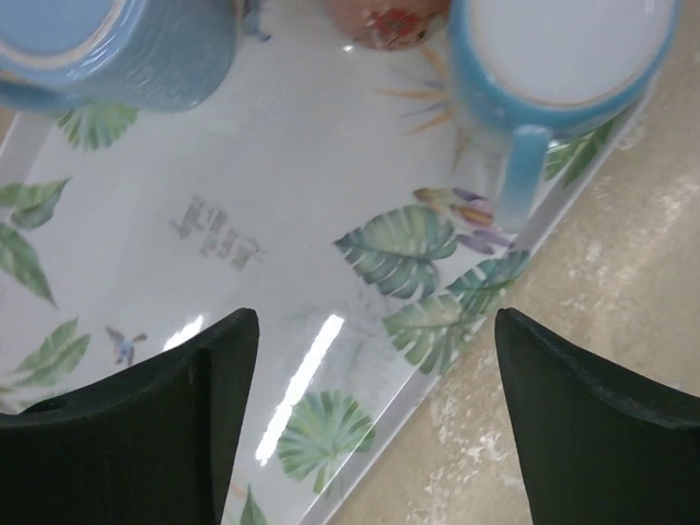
**Question:** If paper is unrolled rightward across the image from beyond both, which of the light-blue mug at pixel (139, 54) or the orange mug at pixel (387, 24) vanishes under it first?
**Answer:** the light-blue mug

**Question:** Tracing a straight line with your finger from the light-blue mug at pixel (139, 54) toward the orange mug at pixel (387, 24), do you move left or right?
**Answer:** right

